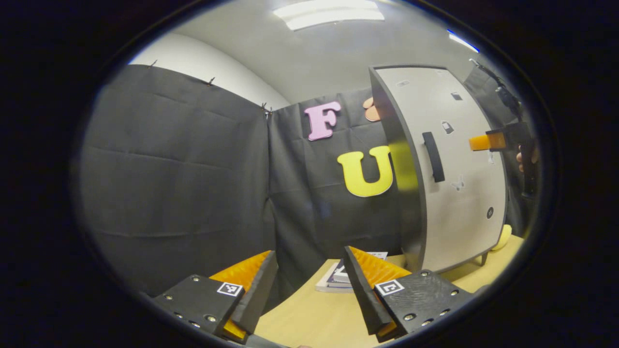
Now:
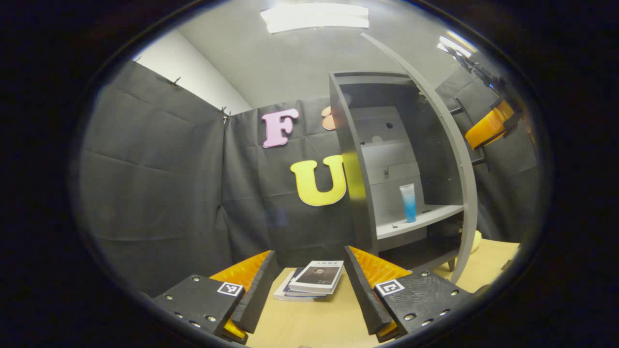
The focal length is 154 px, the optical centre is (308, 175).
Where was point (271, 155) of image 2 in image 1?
[317, 148]
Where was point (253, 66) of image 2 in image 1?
[284, 62]
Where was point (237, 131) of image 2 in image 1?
[281, 125]
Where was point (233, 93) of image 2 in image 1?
[270, 89]
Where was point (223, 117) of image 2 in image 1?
[264, 112]
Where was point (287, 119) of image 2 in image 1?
[330, 112]
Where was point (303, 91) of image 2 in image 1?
[339, 83]
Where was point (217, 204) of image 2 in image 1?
[265, 196]
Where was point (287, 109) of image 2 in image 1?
[328, 103]
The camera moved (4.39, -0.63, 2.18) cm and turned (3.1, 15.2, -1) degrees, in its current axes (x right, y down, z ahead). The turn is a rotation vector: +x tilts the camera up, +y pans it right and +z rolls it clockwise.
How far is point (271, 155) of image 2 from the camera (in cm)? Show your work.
Same point in image 1: (317, 148)
Lens distortion: small
Corrected for the turn = (317, 148) rotated by (-3.1, -15.2, 1) degrees = (276, 156)
Disparity in x = 276 - 271 = 5 px, too small to triangulate
Depth by eye ≈ 108.5 cm
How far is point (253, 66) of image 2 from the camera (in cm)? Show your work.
Same point in image 1: (284, 62)
Lens distortion: too large to triangulate
Depth by eye ≈ 171.8 cm
